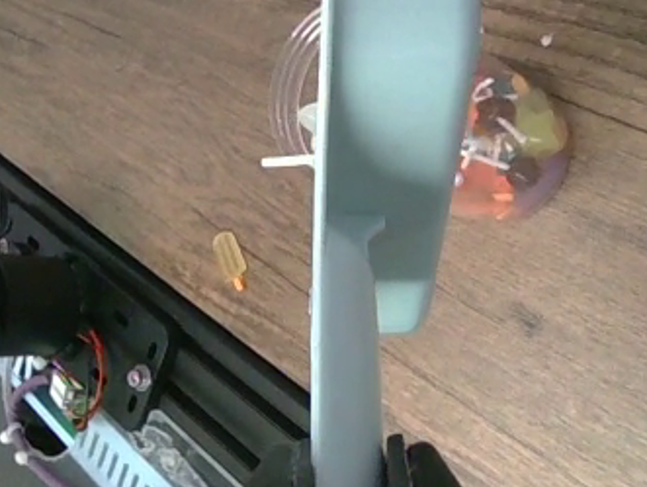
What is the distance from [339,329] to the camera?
0.100 m

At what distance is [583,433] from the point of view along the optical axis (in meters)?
0.306

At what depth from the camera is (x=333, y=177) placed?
0.379ft

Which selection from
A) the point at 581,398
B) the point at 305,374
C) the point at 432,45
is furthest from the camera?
the point at 305,374

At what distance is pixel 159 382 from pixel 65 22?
276mm

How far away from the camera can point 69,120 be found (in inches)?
21.05

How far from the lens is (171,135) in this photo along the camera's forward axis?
1.538ft

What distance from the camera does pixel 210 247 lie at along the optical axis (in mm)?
441

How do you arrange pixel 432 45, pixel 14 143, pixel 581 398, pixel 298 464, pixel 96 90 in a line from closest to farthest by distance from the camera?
pixel 298 464 → pixel 432 45 → pixel 581 398 → pixel 96 90 → pixel 14 143

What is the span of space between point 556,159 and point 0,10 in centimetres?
48.5

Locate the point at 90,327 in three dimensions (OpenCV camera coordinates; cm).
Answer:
(-14.5, 5.2, 48.0)

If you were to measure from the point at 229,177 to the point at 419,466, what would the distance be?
14.26 inches

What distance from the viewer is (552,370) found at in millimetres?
315

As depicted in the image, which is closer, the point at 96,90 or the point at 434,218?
the point at 434,218

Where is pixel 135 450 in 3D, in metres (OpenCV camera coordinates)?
(-0.112, 0.123, 0.462)

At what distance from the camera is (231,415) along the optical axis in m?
0.421

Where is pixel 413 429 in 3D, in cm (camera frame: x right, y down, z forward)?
(4.1, 8.5, 35.3)

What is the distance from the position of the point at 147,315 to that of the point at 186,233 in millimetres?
53

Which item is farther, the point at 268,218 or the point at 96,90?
the point at 96,90

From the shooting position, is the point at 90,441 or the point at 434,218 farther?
the point at 90,441

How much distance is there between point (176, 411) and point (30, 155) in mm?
238

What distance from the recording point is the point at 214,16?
454 millimetres

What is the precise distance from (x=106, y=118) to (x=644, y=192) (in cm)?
35.1
